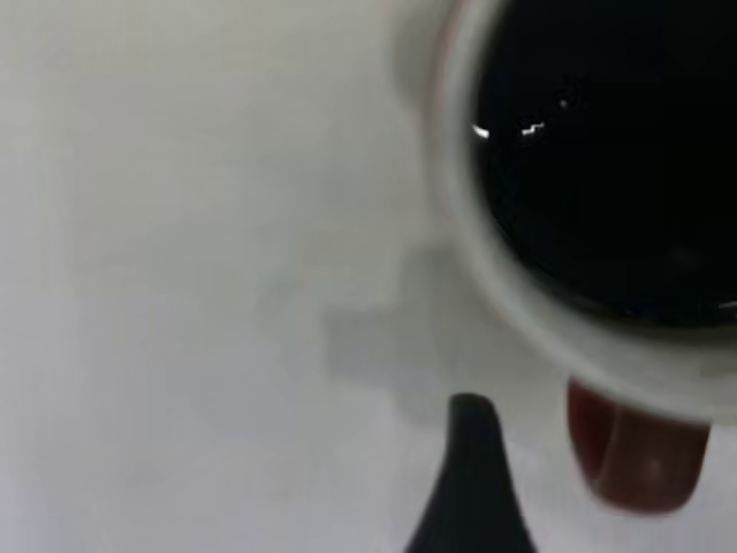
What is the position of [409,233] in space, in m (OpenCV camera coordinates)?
(0.010, -0.016, 0.213)

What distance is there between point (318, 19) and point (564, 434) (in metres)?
0.146

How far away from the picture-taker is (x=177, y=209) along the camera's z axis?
0.228 meters

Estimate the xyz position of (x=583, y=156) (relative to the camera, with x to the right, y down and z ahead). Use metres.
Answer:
(0.055, -0.035, 0.190)

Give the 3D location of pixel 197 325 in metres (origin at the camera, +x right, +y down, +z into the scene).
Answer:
(-0.061, 0.014, 0.240)

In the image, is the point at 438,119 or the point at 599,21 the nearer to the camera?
the point at 599,21

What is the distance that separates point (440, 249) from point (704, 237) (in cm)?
7.1

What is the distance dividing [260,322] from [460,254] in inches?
2.78

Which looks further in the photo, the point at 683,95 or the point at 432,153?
the point at 432,153

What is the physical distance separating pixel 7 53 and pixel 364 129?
118mm

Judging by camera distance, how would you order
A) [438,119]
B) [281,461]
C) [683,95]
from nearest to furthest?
[683,95] → [438,119] → [281,461]

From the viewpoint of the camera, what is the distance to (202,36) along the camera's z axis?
0.210 meters

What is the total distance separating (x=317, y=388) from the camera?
23.7 cm

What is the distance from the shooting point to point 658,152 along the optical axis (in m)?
0.185

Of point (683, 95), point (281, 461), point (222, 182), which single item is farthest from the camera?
point (281, 461)

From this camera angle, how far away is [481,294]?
215 millimetres

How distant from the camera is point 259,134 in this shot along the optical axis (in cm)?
21.5

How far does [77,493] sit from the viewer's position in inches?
10.73

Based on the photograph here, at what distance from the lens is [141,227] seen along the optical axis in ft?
0.764

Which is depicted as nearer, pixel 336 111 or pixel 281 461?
pixel 336 111

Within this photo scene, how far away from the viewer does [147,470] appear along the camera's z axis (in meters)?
0.262

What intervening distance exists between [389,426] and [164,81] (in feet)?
0.429

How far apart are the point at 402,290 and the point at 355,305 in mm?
16
